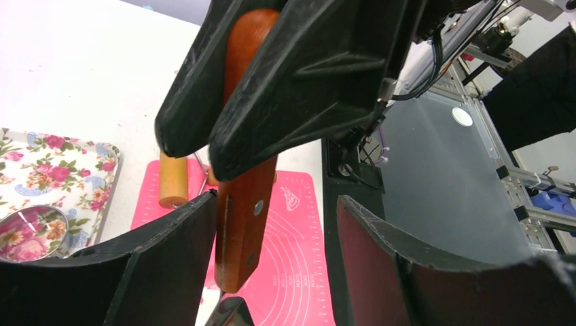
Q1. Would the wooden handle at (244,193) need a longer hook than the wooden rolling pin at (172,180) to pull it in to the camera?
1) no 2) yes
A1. 1

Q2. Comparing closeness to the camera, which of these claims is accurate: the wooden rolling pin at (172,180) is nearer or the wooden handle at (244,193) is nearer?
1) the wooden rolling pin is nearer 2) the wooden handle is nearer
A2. 2

